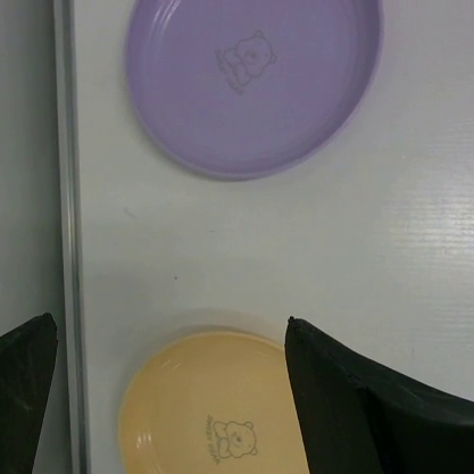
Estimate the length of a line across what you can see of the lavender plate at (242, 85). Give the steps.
Physical size ≈ 18.6 cm
Edges: (130, 89), (365, 89)
Size in pixels = 365 - 130 = 235 px
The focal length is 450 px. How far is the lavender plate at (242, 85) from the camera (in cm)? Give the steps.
Depth = focal length × physical size / size in pixels = 450 × 18.6 / 235 = 35.6 cm
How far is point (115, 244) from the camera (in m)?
0.409
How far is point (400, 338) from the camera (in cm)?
34.4
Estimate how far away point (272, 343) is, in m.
0.355
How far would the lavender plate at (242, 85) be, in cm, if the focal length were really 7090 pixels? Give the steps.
Depth = focal length × physical size / size in pixels = 7090 × 18.6 / 235 = 561.2 cm
